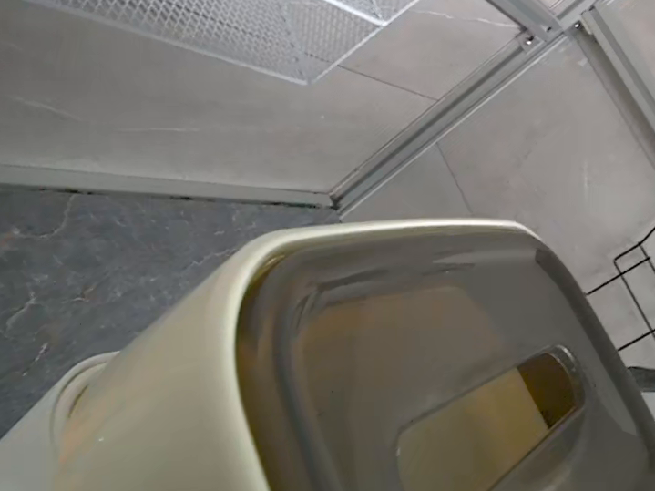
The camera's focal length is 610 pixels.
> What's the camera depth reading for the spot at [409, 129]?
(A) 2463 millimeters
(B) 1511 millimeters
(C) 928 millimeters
C
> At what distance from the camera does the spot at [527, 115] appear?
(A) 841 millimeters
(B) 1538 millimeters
A
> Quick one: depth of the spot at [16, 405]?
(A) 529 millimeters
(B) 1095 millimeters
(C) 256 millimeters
A
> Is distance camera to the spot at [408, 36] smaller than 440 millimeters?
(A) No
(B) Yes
A
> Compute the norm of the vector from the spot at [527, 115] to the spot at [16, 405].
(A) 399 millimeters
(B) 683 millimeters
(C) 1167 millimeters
B
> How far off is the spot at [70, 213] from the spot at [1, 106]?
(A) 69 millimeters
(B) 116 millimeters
B
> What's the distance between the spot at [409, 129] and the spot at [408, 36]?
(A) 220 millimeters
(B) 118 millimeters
A
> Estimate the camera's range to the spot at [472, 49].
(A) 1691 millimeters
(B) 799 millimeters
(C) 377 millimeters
B
